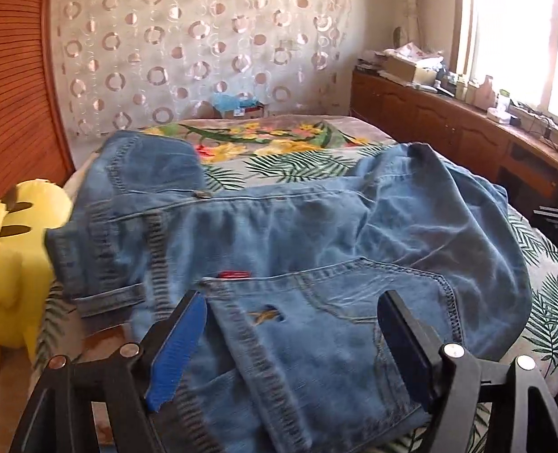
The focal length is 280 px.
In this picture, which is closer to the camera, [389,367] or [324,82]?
[389,367]

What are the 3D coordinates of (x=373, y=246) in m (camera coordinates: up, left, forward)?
(-0.017, -0.081, 0.226)

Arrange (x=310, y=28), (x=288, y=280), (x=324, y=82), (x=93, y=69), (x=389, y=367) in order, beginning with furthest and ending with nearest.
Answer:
(x=324, y=82)
(x=310, y=28)
(x=93, y=69)
(x=288, y=280)
(x=389, y=367)

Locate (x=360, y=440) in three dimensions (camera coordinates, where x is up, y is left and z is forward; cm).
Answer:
(-11.3, -4.1, 10.8)

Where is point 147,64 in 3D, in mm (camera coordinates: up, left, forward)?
(1041, 863, 1415)

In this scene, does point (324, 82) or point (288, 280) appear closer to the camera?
point (288, 280)

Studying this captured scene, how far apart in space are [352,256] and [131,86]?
188.0 centimetres

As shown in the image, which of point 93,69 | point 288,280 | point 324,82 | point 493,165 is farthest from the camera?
point 324,82

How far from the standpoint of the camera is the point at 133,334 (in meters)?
0.123

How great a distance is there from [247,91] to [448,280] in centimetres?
188.0

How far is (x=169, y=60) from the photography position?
145.2 centimetres

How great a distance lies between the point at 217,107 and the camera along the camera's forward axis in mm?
1684

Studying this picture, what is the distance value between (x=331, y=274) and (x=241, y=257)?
6.4cm

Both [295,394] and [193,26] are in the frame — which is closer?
[295,394]

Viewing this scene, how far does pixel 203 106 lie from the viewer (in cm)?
171.8

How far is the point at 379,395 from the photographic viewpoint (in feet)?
0.394

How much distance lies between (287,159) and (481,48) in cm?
180.9

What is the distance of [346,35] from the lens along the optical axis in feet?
5.389

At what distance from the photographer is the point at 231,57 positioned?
158.0 cm

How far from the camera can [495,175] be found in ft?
3.271

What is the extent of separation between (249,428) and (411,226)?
227 mm

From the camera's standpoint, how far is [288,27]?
5.004ft

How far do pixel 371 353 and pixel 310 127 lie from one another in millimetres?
1219
